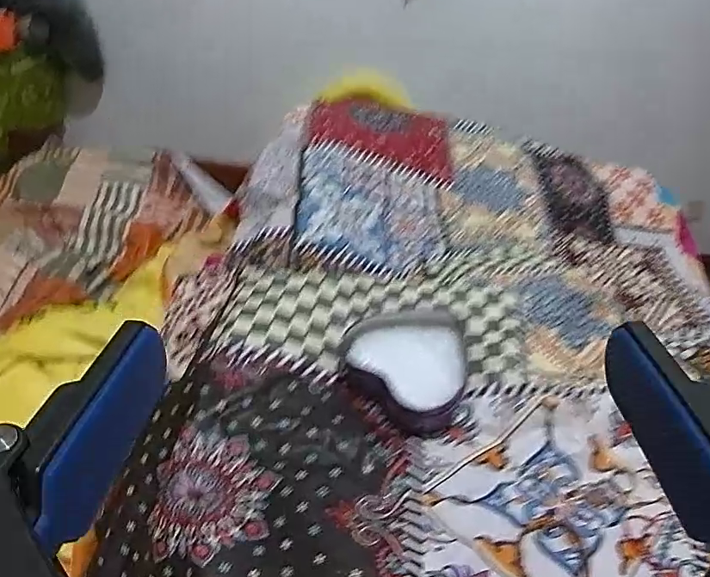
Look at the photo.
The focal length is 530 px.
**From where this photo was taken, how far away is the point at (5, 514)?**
59 mm.

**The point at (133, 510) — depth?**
302 mm.

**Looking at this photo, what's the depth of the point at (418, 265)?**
677 mm.

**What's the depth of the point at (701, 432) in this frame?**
75 mm.

